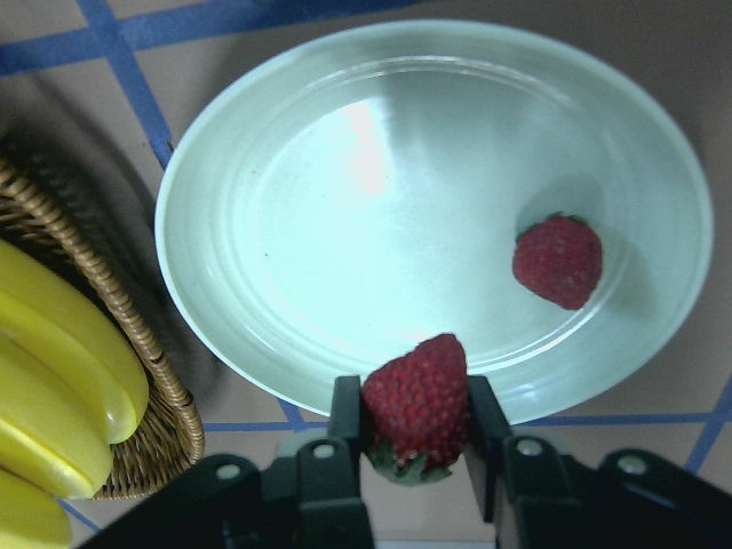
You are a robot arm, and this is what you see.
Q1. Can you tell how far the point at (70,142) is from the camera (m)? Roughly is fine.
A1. 0.19 meters

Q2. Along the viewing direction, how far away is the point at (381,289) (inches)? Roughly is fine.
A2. 9 inches

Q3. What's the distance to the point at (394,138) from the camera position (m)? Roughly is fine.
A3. 0.18 meters

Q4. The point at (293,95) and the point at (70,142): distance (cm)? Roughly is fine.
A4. 9 centimeters

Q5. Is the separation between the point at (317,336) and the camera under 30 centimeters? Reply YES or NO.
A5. YES

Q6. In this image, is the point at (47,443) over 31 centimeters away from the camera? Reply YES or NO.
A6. NO

